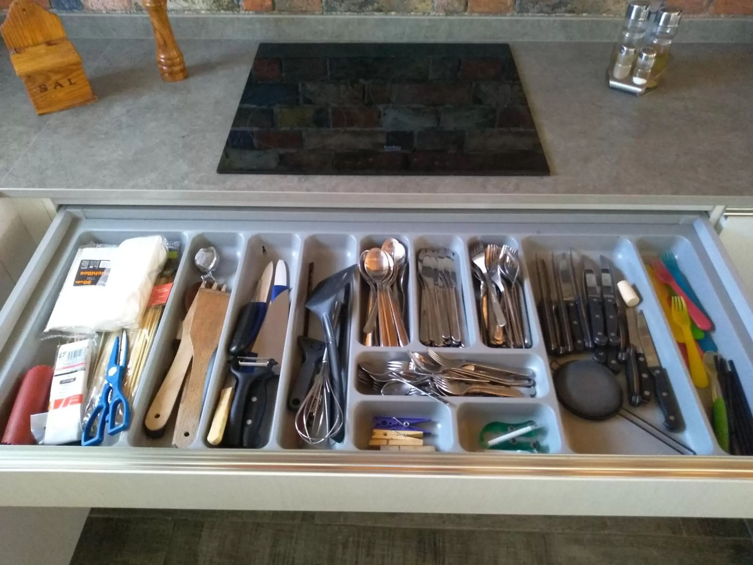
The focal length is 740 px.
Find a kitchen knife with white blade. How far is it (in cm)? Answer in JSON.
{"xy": [263, 374], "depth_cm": 115.4}
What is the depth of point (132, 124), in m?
1.374
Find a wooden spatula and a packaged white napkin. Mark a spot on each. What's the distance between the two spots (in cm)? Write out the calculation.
Wooden spatula: at (202, 355), depth: about 118.7 cm
Packaged white napkin: at (108, 287), depth: about 121.6 cm
Offset across the image: about 19.5 cm
Depth offset = 121.6 - 118.7 = 2.9 cm
Distance = sqrt(offset across the image^2 + depth offset^2) = sqrt(19.5^2 + 2.9^2) = 19.7 cm
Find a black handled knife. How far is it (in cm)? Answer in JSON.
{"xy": [660, 380], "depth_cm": 115.5}
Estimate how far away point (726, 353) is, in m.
1.179
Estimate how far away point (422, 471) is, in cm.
102.0
